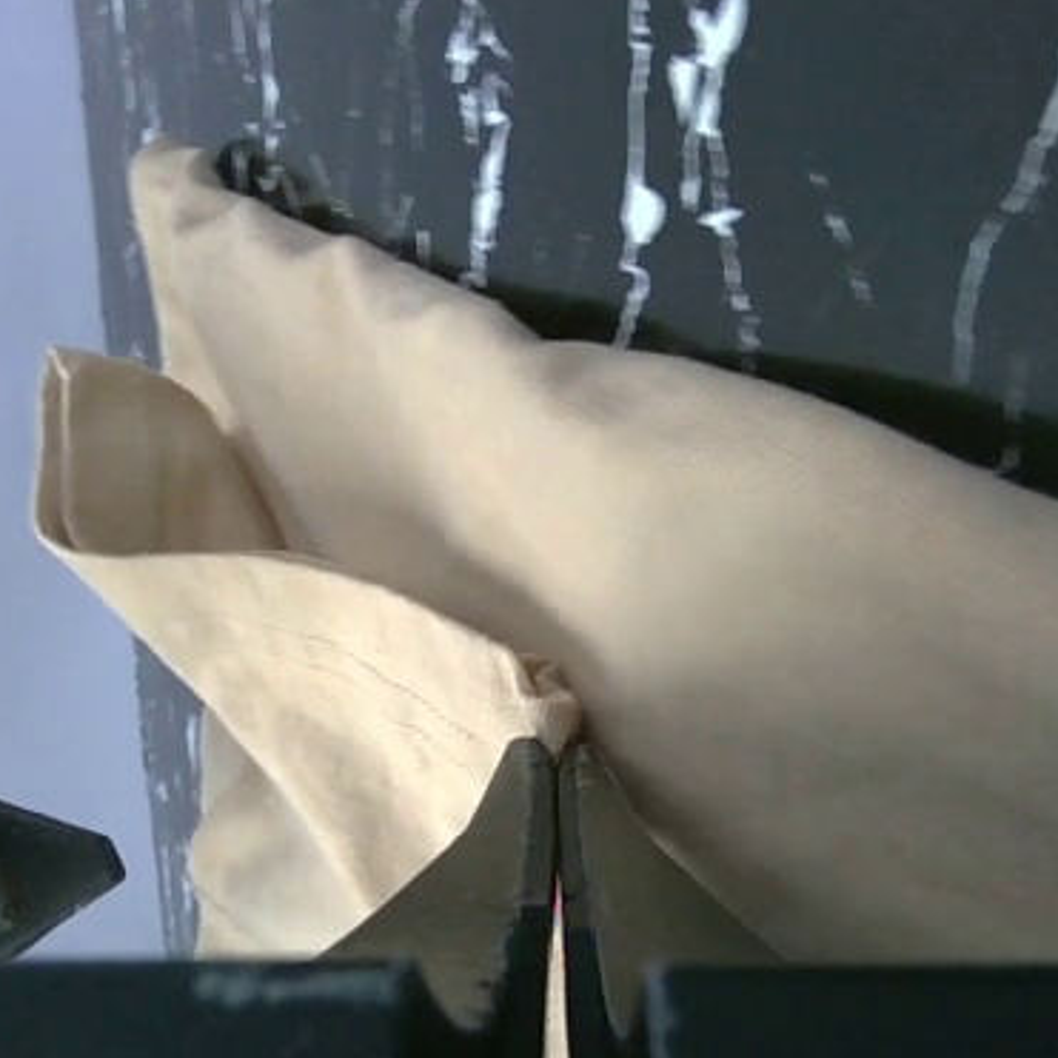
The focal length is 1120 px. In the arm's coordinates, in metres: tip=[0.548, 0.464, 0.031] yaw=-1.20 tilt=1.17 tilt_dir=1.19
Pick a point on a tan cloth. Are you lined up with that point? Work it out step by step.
Tan cloth: at (936, 708)
Where the gripper would land if it went straight down: (620, 753)
Gap right in the image ≈ 0.055 m
Gap up in the image ≈ 0.020 m
Image right, in the arm's axes = (cos(yaw), sin(yaw)) = (cos(-1.20), sin(-1.20)) = (0.362, -0.932)
Image up, in the arm's axes = (-sin(yaw), cos(yaw)) = (0.932, 0.362)
Move = gap right × image right + gap up × image up = 0.055 × (0.362, -0.932) + 0.020 × (0.932, 0.362) = (0.039, -0.044) m
Target = tip + move = (0.548, 0.464) + (0.039, -0.044) = (0.587, 0.420) m
Distance to move = √(0.039² + (-0.044)²) = 0.059 m
Lined up (within 0.02 m)? 0.059 ≥ 0.02, so no
